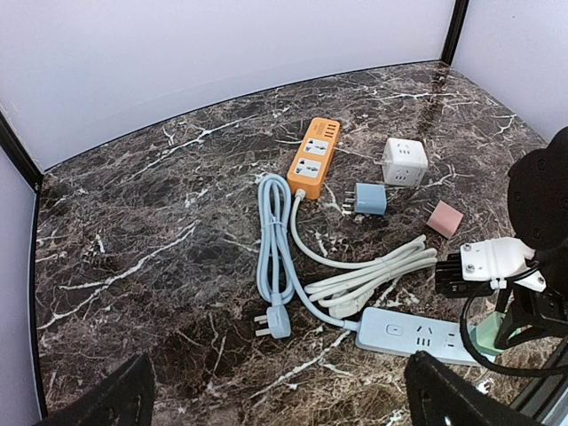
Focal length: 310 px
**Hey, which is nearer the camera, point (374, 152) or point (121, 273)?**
Point (121, 273).

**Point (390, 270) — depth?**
0.333m.

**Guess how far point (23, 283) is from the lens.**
0.356m.

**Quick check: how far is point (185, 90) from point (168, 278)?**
0.396m.

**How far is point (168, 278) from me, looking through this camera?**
0.370m.

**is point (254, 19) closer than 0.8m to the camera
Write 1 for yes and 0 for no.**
1

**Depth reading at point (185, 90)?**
0.575m.

